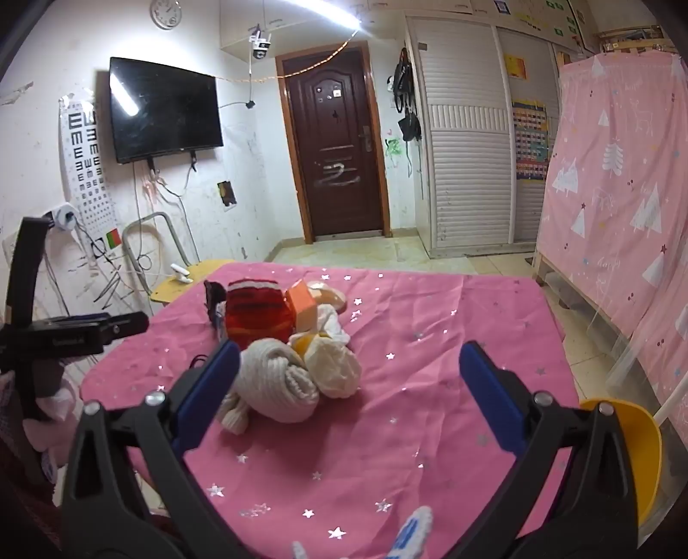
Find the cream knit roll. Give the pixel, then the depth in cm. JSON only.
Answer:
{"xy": [275, 382], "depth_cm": 16.6}

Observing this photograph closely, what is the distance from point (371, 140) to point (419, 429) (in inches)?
102.59

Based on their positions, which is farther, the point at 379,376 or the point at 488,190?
the point at 488,190

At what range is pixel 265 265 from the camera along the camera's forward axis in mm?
493

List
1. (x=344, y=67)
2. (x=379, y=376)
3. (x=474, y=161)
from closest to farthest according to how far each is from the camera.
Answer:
(x=379, y=376) → (x=474, y=161) → (x=344, y=67)

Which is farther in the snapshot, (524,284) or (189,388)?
(524,284)

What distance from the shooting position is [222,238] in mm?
1724

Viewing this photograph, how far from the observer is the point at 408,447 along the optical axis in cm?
15.8

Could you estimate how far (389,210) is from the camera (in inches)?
103.21

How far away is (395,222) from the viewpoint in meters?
2.678

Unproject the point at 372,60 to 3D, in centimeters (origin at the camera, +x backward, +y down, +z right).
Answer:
(-190.9, -198.9, 22.7)

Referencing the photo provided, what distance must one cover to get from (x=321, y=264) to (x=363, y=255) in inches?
15.22

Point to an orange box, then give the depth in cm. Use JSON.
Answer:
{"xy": [303, 310], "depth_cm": 26.8}

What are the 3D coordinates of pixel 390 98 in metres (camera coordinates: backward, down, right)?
(-2.081, -1.616, 0.394)

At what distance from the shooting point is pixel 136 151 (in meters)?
0.831

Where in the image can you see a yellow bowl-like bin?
(631, 451)

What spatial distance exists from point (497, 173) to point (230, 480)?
225.3cm

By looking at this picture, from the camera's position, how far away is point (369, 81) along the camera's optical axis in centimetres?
202.4

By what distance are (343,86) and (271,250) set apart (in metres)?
1.813

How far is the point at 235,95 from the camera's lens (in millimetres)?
1772
